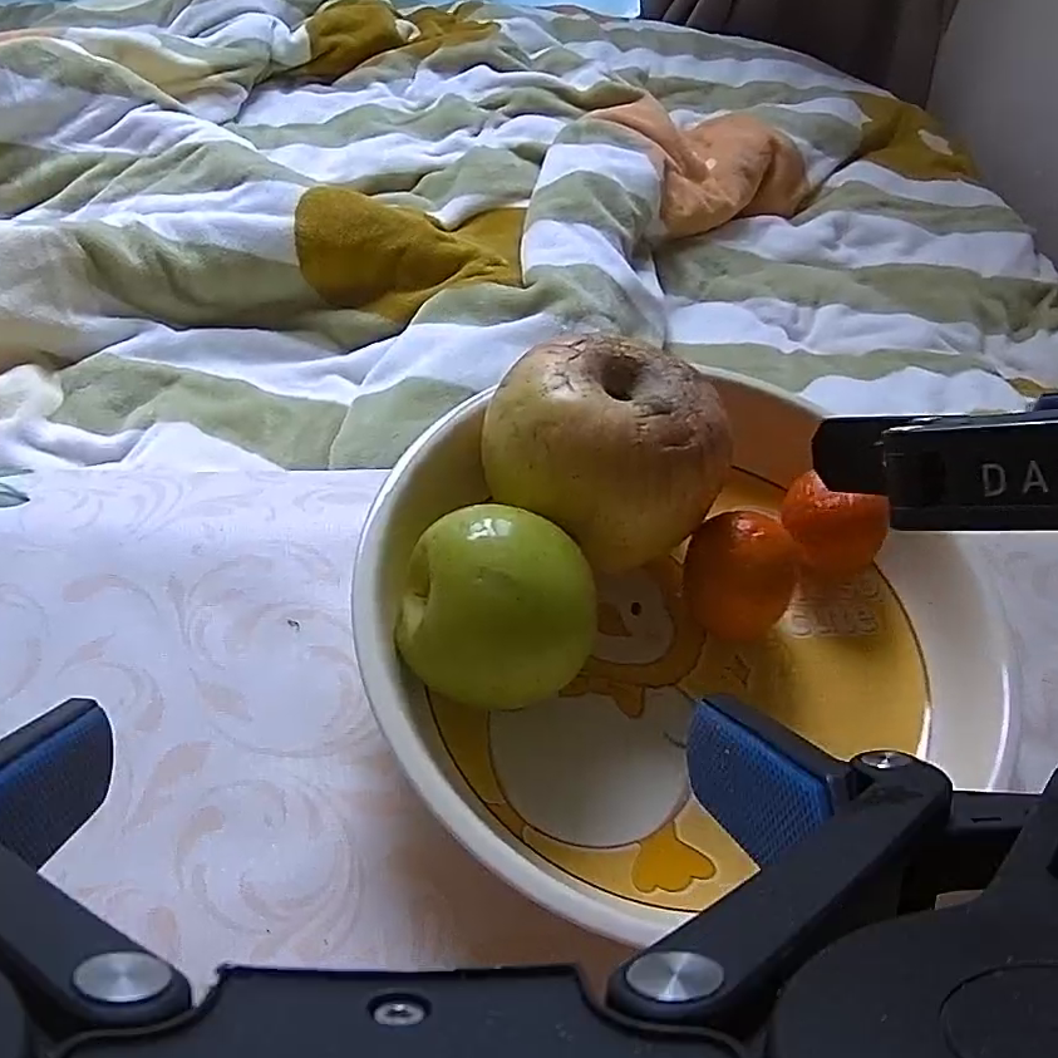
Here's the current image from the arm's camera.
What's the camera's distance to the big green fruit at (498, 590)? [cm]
I'd estimate 22.3 cm.
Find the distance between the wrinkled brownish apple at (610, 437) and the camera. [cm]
24.0 cm.
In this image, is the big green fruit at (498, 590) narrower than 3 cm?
No.
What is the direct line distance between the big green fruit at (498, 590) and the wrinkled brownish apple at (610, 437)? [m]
approx 0.052 m
